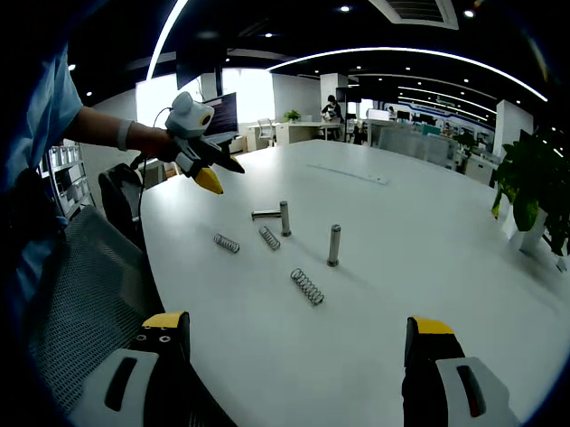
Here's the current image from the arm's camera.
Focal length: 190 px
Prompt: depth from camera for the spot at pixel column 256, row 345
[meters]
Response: Roughly 0.154 meters

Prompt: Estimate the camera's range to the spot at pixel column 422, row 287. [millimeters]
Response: Roughly 187 millimeters

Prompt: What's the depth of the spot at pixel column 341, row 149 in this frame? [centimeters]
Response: Roughly 95.9 centimeters

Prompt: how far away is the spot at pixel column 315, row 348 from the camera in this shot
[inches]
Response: Roughly 5.8 inches

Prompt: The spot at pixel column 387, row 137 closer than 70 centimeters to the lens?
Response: No

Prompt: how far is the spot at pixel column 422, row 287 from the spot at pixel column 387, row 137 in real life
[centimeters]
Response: Roughly 109.7 centimeters

